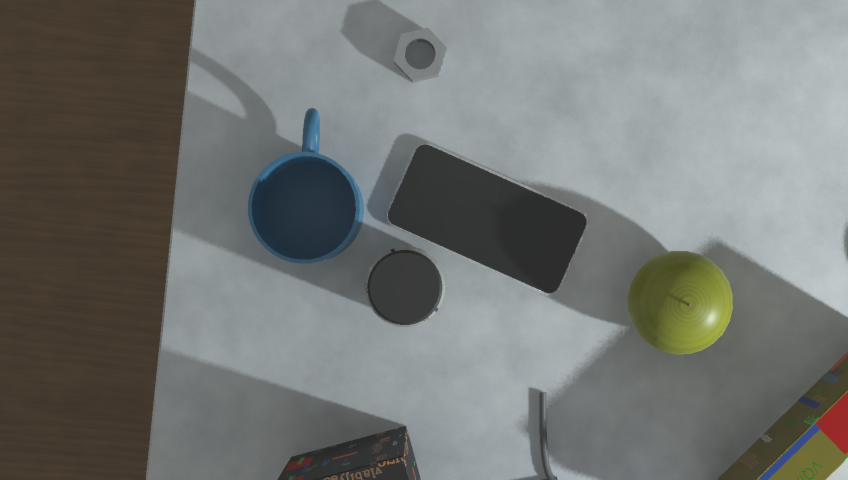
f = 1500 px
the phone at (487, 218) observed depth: 1.2m
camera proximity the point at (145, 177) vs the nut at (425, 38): The nut at (425, 38)
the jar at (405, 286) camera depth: 1.1m
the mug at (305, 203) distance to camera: 1.2m
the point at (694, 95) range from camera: 1.2m
